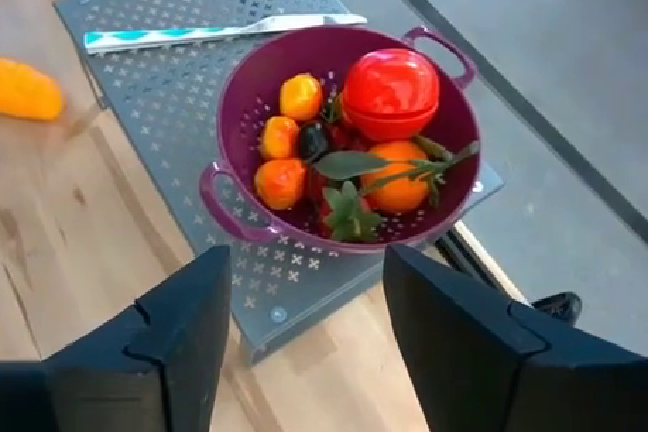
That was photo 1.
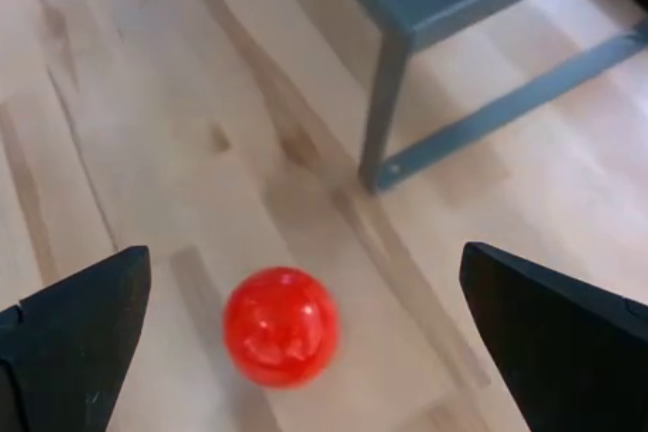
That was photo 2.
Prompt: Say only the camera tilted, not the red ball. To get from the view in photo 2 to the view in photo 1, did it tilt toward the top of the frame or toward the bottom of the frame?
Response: Toward the bottom of the frame.

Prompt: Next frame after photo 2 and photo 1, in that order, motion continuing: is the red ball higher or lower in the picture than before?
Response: Higher.

